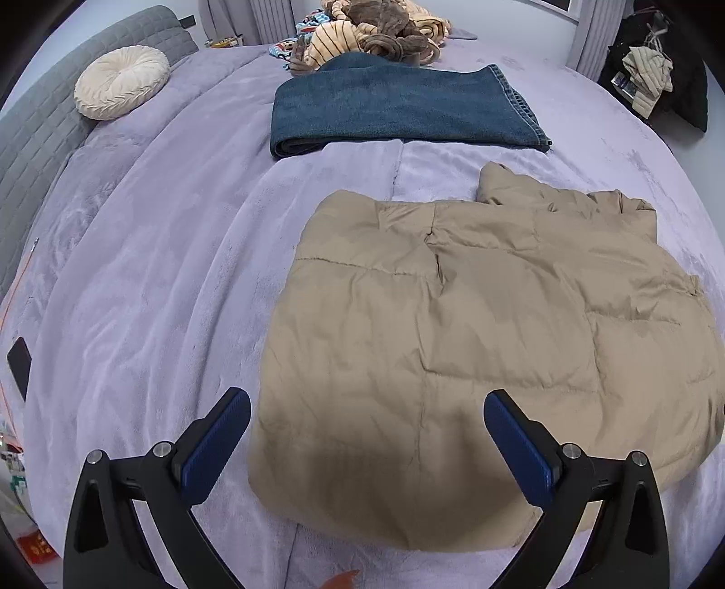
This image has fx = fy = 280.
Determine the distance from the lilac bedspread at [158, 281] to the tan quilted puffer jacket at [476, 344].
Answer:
0.318 metres
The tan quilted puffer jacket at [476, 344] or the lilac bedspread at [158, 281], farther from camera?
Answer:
the lilac bedspread
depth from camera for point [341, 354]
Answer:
0.181 metres
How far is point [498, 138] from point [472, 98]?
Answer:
0.104 metres
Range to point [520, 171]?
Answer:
0.306 metres
